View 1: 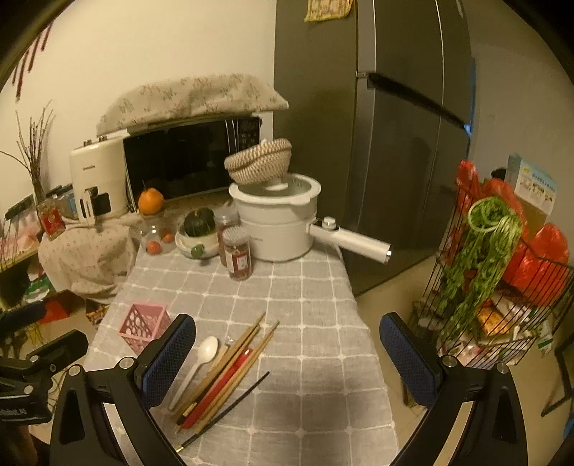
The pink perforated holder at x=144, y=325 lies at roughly thirty-three centimetres from the camera.
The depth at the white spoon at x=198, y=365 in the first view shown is thirty-one centimetres.
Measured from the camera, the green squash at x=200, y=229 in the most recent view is fifty-four centimetres away.
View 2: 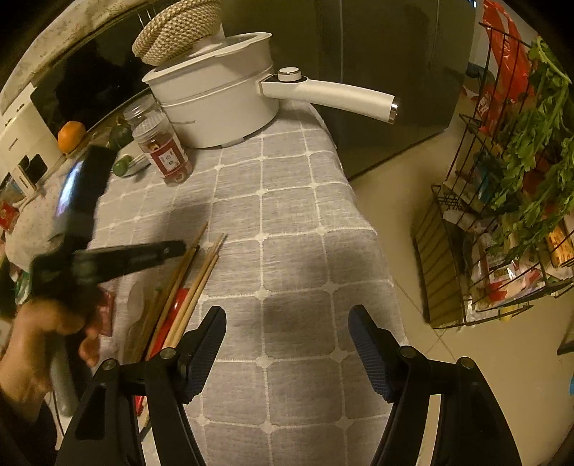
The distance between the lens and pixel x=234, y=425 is sixteen centimetres.
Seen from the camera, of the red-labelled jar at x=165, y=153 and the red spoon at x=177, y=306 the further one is the red-labelled jar.
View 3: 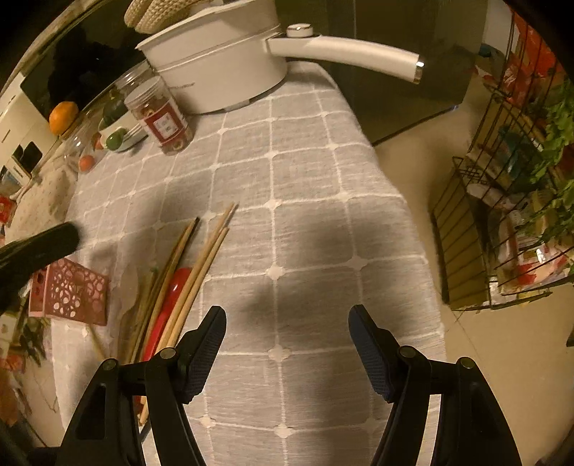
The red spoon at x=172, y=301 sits nineteen centimetres from the camera.
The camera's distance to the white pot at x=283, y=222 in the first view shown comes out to fifty-one centimetres.
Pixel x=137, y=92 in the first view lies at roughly thirty-seven centimetres from the camera.
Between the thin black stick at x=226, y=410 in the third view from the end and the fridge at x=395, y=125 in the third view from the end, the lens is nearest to the thin black stick.
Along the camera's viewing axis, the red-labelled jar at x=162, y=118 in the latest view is twenty-one centimetres out.
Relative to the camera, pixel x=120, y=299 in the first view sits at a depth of thirty-nine centimetres.
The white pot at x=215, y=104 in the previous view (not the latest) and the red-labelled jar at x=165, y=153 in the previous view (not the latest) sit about ten centimetres from each other.
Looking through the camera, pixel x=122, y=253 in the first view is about sixty-one centimetres away.
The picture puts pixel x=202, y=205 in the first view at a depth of fifty-nine centimetres.
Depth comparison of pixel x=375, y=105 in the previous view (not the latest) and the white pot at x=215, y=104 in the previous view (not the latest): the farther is the white pot at x=215, y=104 in the previous view (not the latest).
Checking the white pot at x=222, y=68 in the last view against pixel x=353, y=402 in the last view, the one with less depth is pixel x=353, y=402 in the last view.
